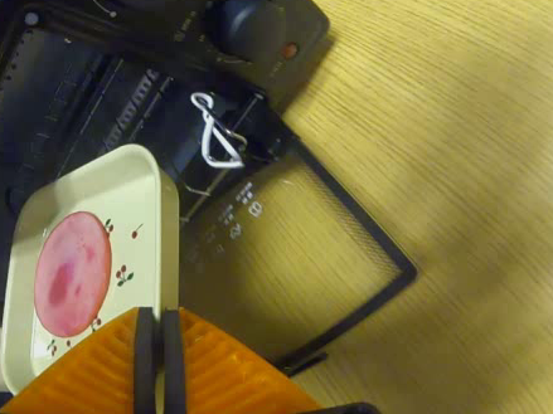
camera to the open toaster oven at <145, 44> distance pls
Along the camera's viewing axis, the open toaster oven at <145, 44> is 0.163 m out.
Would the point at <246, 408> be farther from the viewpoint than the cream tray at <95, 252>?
no
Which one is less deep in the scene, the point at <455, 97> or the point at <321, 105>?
Of the point at <455, 97> and the point at <321, 105>, the shallower in depth is the point at <455, 97>.
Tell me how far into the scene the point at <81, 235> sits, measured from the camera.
The point at <81, 235> is at a depth of 0.205 m.
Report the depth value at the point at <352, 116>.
From the viewpoint of this photo, the point at <352, 116> is 0.244 m away.
